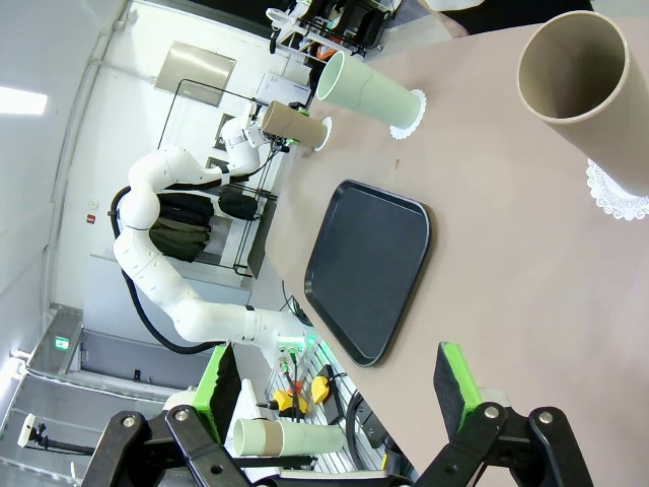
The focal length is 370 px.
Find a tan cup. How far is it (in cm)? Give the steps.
Location: (285, 122)
Opposite edges: (289, 138), (301, 114)
Size in pixels = sqrt((301 - 289)^2 + (138 - 114)^2) = 27 px
Real size ≈ 6.9 cm
Distance = focal length * real size / size in pixels = 370 * 6.9 / 27 = 94.6 cm
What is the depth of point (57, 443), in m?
0.498
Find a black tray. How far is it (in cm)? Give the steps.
Location: (368, 256)
Opposite edges: (337, 338), (391, 193)
Size in pixels = sqrt((391 - 337)^2 + (338 - 193)^2) = 155 px
Real size ≈ 26.5 cm
Distance = focal length * real size / size in pixels = 370 * 26.5 / 155 = 63.3 cm
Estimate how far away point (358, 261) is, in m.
0.645
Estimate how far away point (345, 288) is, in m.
0.664
